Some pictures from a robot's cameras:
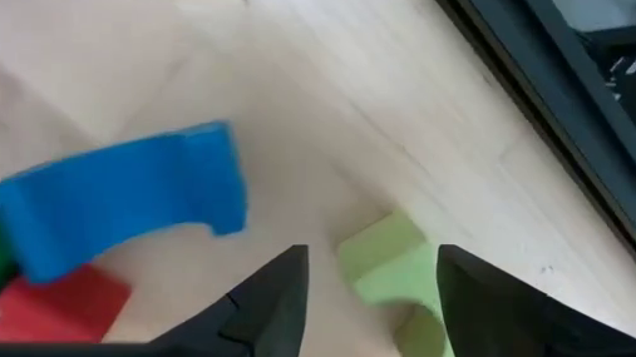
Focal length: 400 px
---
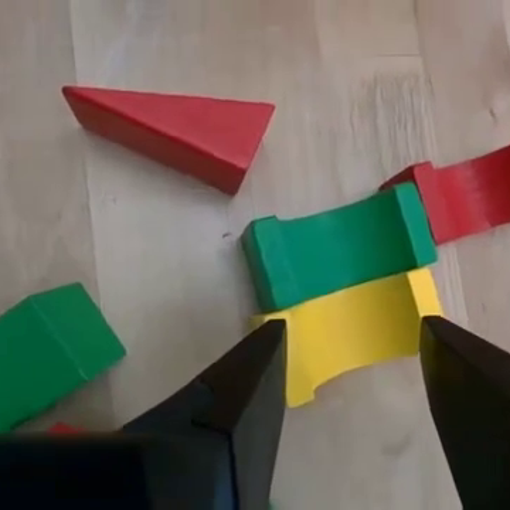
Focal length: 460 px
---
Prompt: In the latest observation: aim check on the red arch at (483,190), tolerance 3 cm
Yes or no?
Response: no

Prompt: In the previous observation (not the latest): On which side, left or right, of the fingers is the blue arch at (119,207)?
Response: left

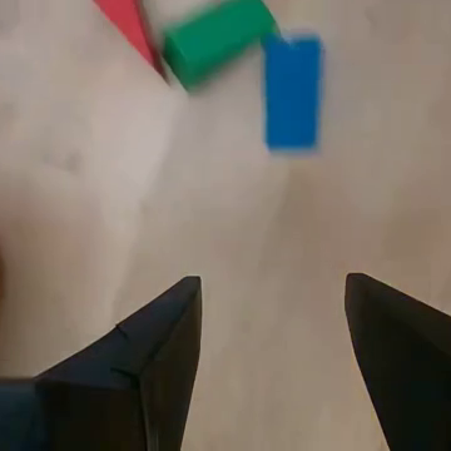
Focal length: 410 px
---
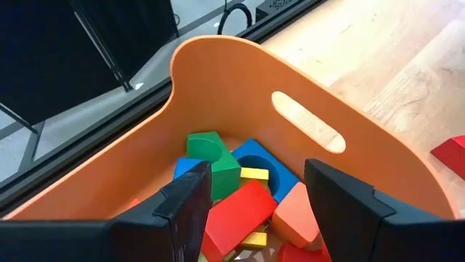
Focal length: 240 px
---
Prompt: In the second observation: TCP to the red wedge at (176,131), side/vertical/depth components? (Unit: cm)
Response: left 5.1 cm, up 4.3 cm, forward 4.9 cm

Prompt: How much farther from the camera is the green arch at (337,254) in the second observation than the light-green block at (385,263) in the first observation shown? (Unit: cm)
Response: 3.0 cm

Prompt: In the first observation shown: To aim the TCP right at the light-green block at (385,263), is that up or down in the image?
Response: down

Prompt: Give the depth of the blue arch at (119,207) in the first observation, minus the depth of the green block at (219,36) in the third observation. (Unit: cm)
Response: -9.9 cm

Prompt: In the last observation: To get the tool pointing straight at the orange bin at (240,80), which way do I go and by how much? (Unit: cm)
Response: left 0.6 cm, up 3.2 cm

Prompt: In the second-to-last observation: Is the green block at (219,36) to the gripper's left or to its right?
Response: left

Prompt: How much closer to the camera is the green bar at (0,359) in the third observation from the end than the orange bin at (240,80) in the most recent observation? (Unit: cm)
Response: 4.6 cm

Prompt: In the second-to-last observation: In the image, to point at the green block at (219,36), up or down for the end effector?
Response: up

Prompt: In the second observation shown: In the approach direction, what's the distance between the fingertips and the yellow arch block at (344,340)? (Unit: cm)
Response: 4.3 cm

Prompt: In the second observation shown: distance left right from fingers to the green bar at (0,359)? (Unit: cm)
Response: left 9.9 cm

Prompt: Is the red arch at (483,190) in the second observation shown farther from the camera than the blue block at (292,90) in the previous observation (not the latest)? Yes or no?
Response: no

